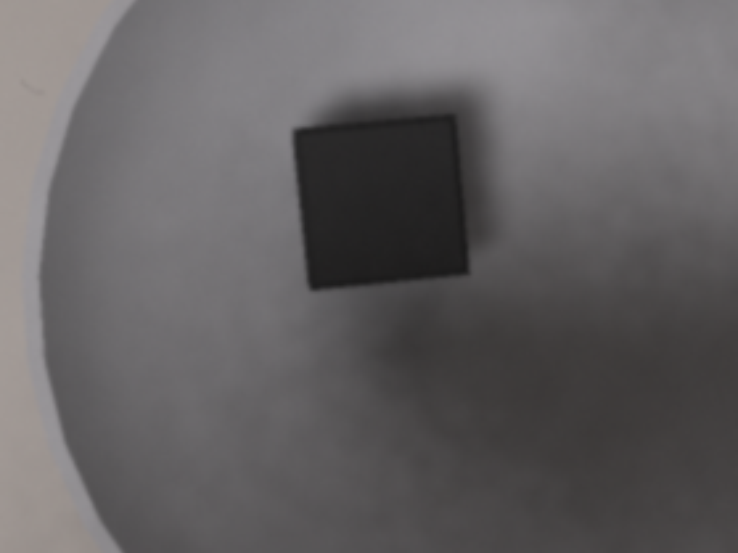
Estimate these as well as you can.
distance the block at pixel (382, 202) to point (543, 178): 2.0 in
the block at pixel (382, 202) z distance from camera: 9.0 in
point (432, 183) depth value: 9.0 in
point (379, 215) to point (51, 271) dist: 2.4 in
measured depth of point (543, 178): 10.3 in
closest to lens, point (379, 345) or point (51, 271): Point (51, 271)
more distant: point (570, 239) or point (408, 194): Point (570, 239)
